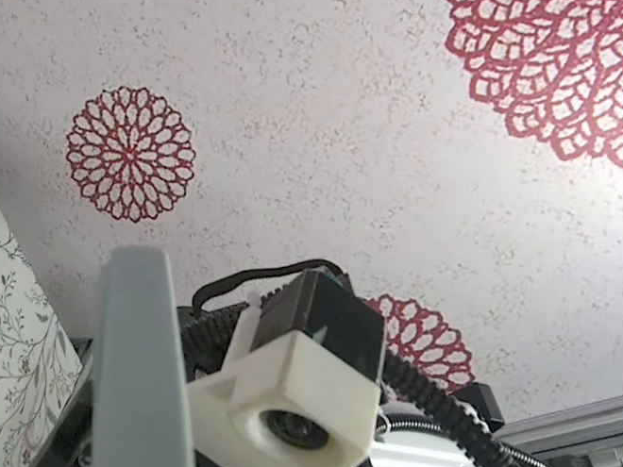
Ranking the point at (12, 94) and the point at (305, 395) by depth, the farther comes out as the point at (12, 94).
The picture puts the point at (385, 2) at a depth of 73 centimeters.
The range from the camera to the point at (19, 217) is 81 centimeters.
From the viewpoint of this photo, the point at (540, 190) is 82 centimeters away.
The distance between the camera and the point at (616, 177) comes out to 82 centimeters.
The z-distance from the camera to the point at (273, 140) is 78 centimeters.
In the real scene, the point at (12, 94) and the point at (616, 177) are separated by 72 centimeters, point to point.
